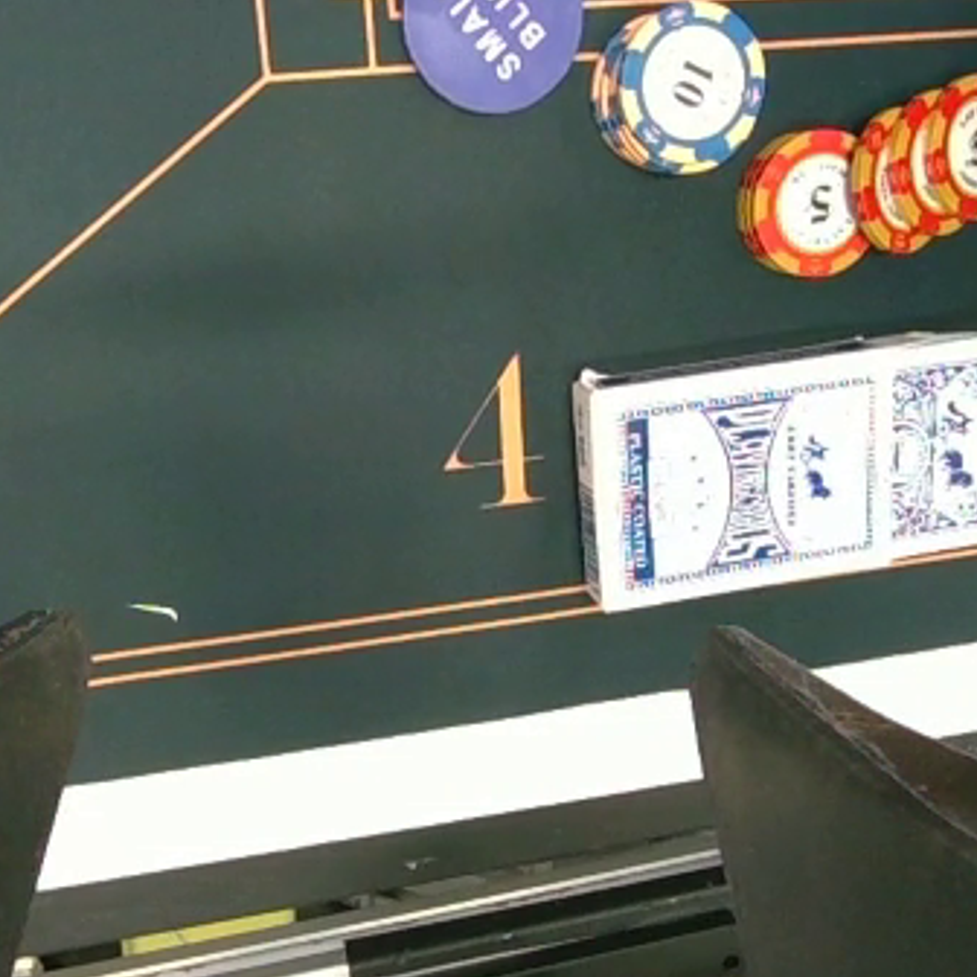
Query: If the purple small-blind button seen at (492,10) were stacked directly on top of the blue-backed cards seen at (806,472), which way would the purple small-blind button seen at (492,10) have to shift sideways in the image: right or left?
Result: Right.
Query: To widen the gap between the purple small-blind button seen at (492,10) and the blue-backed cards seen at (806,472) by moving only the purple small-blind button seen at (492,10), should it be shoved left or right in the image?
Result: Left.
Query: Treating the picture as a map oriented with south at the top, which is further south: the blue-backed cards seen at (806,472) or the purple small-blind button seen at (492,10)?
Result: The purple small-blind button.
